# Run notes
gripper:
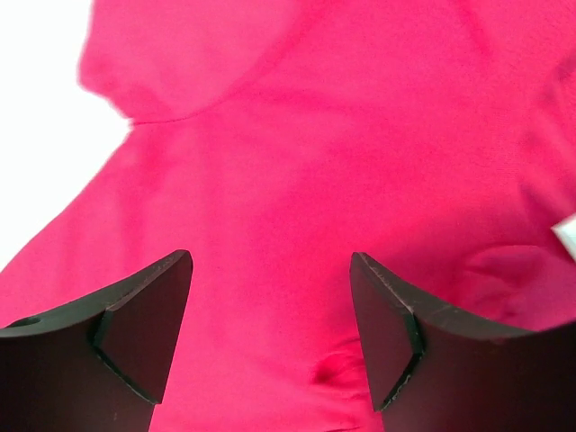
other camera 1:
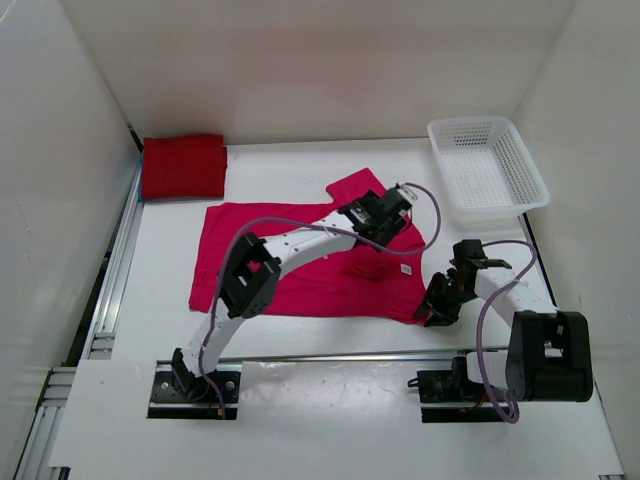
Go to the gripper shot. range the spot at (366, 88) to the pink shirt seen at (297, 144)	5.0 cm.
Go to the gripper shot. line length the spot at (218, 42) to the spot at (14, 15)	18.4 cm.
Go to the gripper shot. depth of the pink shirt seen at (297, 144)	21.4 cm.
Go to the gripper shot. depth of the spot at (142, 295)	10.1 cm.
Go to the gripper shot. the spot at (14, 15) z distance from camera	27.4 cm.
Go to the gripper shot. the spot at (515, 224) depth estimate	18.1 cm.
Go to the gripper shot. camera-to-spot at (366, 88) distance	19.5 cm.
